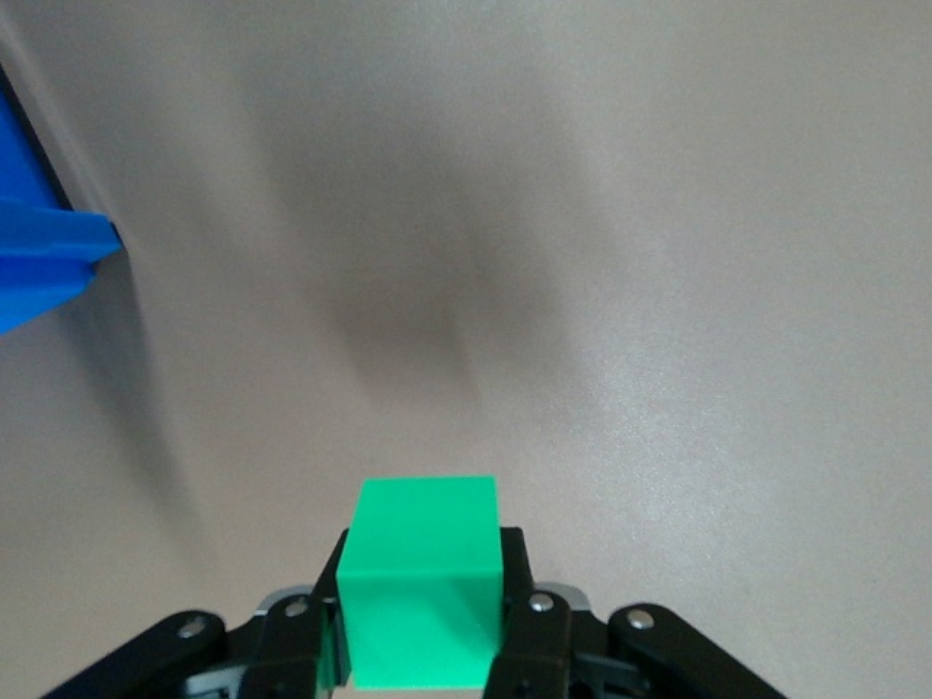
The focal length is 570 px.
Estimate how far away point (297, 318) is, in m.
0.257
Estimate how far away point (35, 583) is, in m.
0.296
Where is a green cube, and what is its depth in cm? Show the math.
Location: (423, 600)
Opposite edges: (337, 583), (503, 583)
Size in the image = 503 - 337 = 166 px
Physical size ≈ 3.4 cm
Distance = focal length · physical size / size in the image = 570 · 3.4 / 166 = 11.7 cm
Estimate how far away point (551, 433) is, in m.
0.249
